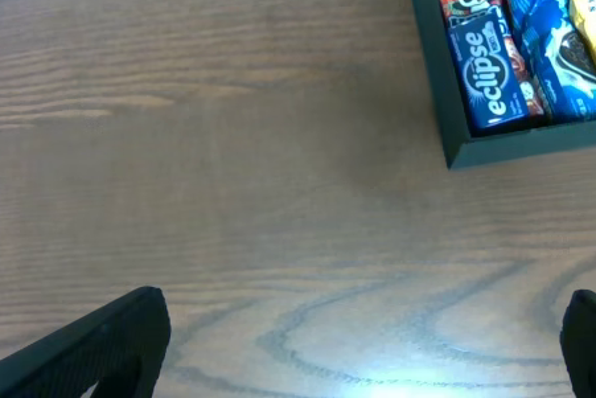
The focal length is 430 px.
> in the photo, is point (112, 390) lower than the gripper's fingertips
yes
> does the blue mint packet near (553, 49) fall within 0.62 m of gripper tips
yes
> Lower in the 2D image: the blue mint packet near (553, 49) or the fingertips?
the fingertips
